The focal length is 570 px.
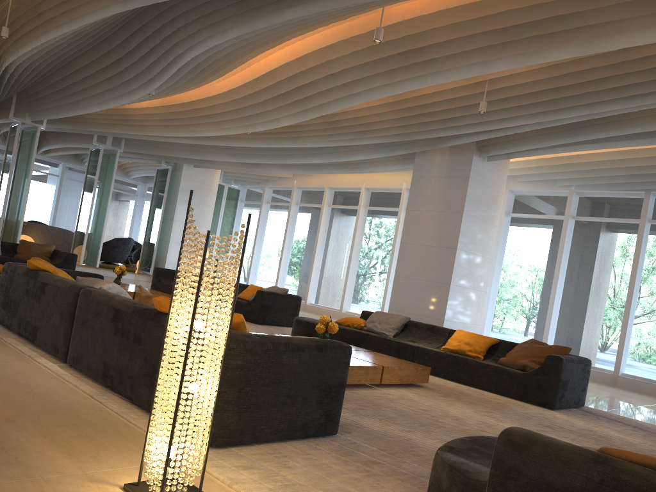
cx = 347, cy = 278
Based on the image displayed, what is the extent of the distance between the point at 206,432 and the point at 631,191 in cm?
1013

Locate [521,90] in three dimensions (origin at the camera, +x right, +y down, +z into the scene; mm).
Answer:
(2247, -2437, 7333)

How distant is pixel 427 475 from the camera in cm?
302

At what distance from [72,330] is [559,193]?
9.78 metres

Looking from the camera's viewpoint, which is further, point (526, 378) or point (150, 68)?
point (150, 68)

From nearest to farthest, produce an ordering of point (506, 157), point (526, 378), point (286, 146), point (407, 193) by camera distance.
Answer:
point (526, 378), point (506, 157), point (286, 146), point (407, 193)

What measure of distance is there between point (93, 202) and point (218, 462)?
48.8 feet

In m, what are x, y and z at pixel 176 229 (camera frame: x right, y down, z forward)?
(-4.95, -1.42, 16.42)

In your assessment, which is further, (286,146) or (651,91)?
(286,146)

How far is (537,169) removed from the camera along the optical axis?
11173mm

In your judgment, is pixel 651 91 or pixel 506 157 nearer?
pixel 651 91

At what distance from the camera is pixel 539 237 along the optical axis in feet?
38.0

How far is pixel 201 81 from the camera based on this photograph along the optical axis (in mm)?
9536

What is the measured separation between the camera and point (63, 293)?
13.9 ft

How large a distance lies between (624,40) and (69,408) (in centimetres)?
537

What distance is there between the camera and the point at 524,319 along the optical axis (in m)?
11.6

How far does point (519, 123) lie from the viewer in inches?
306

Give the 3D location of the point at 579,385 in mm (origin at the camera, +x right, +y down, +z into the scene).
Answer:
(2589, 1190, 6347)

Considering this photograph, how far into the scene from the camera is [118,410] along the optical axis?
10.5 feet

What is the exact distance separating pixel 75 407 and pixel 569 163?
976 centimetres

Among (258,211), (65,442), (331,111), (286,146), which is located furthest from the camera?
(258,211)

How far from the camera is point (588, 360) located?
650 cm

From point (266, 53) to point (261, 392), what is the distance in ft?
21.9
